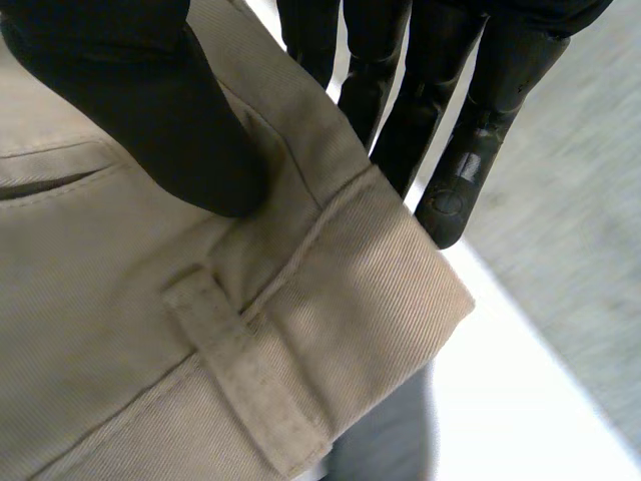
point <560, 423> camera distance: 0.43 m
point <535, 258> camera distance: 0.54 m
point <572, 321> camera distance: 0.53 m
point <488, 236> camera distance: 0.57 m
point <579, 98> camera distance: 0.48 m
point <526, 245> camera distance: 0.54 m
